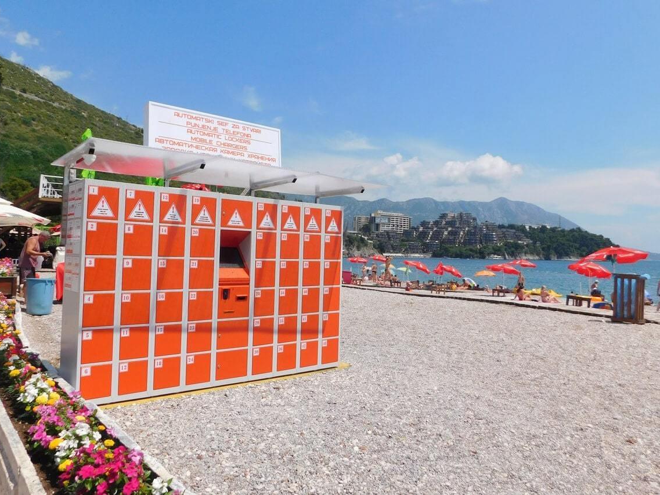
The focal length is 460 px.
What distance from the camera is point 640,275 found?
15147 millimetres

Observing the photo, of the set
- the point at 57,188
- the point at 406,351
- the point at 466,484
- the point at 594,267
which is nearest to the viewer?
the point at 466,484

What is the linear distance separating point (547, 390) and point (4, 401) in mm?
6655

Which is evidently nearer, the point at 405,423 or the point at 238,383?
the point at 405,423

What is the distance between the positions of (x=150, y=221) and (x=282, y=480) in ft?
11.2

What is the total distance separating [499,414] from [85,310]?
16.3 ft

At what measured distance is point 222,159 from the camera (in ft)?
19.7

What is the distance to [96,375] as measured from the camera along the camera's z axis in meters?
5.27

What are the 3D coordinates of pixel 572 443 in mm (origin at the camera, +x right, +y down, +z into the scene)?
(2466, 1996, 4803)

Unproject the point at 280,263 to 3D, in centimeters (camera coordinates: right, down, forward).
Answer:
(-75, 24, 693)

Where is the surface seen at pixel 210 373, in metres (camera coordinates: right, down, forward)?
(-1.61, 1.69, 6.19)

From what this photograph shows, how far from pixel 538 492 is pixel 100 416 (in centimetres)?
368

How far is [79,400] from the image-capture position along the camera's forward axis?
414cm

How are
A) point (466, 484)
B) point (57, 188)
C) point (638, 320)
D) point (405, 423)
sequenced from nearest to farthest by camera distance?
1. point (466, 484)
2. point (405, 423)
3. point (638, 320)
4. point (57, 188)

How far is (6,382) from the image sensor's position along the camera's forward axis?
15.4ft

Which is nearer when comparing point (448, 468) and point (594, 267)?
point (448, 468)

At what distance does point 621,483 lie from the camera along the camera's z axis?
4.03 meters

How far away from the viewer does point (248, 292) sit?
258 inches

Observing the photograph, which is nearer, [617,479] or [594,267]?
[617,479]

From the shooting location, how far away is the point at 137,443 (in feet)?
14.1

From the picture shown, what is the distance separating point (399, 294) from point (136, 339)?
19513 millimetres

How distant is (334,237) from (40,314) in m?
7.61

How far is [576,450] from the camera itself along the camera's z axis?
4.65 m
